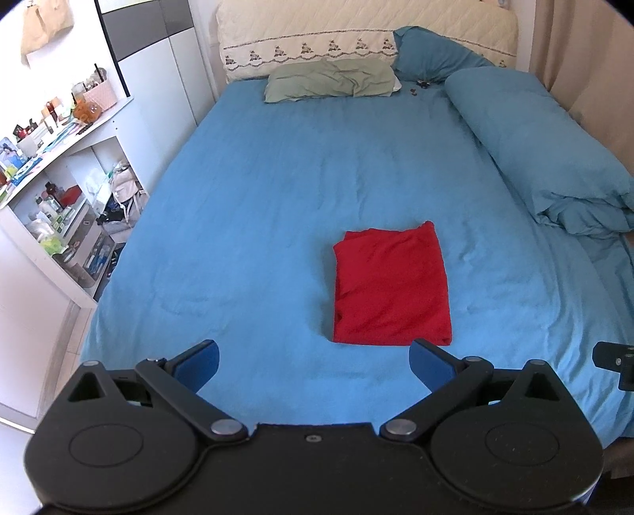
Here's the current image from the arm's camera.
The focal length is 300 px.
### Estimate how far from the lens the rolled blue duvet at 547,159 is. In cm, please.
Its depth is about 58 centimeters.

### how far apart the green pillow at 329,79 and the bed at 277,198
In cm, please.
Estimated: 83 centimeters.

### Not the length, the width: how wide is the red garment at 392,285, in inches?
My estimate is 9 inches.

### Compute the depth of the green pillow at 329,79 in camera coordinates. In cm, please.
The green pillow at 329,79 sits about 117 centimeters away.

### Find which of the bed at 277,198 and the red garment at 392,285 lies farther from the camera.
Farther: the bed

